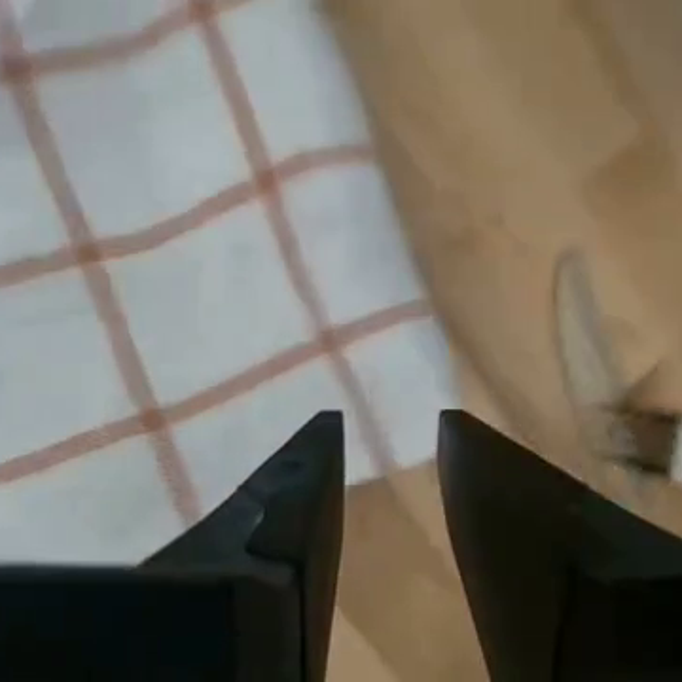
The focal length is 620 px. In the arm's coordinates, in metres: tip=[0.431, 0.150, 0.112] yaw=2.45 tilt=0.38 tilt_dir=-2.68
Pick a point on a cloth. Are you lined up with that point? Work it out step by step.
Cloth: pixel (97, 196)
Where the gripper would land: (323, 394)
Error right in the image ~ -0.068 m
Error up in the image ~ 0.060 m
Image right, in the arm's axes = (cos(yaw), sin(yaw)) = (cos(2.45), sin(2.45)) = (-0.770, 0.638)
Image up, in the arm's axes = (-sin(yaw), cos(yaw)) = (-0.638, -0.770)
Move = error right * image right + error up * image up = -0.068 * (-0.770, 0.638) + 0.060 * (-0.638, -0.770) = (0.014, -0.090) m
New position = tip + move = (0.431, 0.150) + (0.014, -0.090) = (0.445, 0.060) m
Distance to move = sqrt(0.014**2 + (-0.090)**2) = 0.091 m
Lined up (within 0.02 m)? 0.091 >= 0.02, so no
